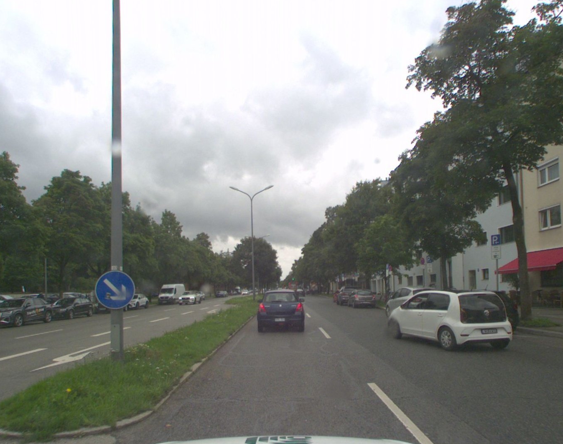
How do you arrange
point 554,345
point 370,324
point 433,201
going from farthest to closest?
point 433,201
point 370,324
point 554,345

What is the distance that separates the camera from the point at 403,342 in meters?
10.9

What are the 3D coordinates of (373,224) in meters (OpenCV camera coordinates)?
(7.44, 0.36, 33.45)

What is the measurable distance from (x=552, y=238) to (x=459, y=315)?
19.7 meters

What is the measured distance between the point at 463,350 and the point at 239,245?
51962 millimetres

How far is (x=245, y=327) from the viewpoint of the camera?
15.7m

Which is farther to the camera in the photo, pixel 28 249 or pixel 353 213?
pixel 353 213

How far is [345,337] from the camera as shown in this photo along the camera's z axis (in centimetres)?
1216

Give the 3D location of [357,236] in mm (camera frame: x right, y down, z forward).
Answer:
(7329, 1567, 40063)

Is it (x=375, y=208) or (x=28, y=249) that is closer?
(x=28, y=249)

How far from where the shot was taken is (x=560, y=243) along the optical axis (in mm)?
24067

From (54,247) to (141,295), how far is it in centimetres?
2815

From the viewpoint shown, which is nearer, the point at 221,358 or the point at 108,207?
the point at 221,358

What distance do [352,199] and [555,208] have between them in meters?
18.5

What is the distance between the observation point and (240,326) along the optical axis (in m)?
14.8

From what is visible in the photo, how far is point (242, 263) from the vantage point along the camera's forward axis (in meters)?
56.0

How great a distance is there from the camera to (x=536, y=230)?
86.5ft

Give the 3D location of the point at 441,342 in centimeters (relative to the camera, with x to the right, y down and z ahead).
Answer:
(398, 298, 987)

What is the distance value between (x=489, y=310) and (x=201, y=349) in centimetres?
658

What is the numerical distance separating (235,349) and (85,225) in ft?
81.4

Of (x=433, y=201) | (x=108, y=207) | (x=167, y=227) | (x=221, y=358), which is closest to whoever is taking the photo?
(x=221, y=358)

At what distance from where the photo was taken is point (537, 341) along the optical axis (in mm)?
11115

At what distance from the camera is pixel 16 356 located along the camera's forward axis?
9535 millimetres
